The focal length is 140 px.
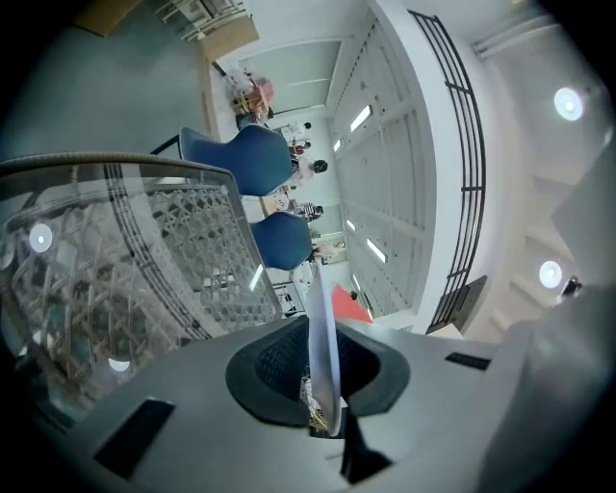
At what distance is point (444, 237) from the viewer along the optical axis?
1.515 m

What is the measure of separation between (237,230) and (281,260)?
0.645 meters

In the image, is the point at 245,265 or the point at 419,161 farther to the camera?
the point at 419,161

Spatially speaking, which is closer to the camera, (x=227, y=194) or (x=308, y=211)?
(x=227, y=194)

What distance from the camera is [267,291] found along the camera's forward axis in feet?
1.796

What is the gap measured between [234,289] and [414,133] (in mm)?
2733

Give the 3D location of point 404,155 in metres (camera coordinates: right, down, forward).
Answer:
(1.577, -1.485, 1.951)

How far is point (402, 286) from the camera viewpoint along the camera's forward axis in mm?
2940

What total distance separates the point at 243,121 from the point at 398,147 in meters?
3.064

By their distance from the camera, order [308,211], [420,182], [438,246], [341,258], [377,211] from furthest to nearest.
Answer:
[341,258], [308,211], [377,211], [420,182], [438,246]

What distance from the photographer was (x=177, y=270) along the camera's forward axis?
200mm

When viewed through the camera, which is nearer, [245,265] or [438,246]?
[245,265]

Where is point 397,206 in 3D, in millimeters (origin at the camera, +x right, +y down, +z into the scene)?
(1744, -756, 2586)

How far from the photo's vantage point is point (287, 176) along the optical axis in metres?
0.867

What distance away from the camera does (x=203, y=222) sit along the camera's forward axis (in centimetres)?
29.3

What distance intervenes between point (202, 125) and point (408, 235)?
3591 millimetres

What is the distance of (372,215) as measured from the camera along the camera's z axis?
12.194ft

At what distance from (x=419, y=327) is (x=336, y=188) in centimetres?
511.2

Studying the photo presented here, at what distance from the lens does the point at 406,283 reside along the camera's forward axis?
9.104 ft

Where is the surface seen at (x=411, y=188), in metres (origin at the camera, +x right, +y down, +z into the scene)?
(1.695, -0.943, 2.059)

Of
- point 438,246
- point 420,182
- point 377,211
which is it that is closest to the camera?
point 438,246

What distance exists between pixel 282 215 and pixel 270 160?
1.229 ft

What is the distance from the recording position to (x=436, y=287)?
72.62 inches
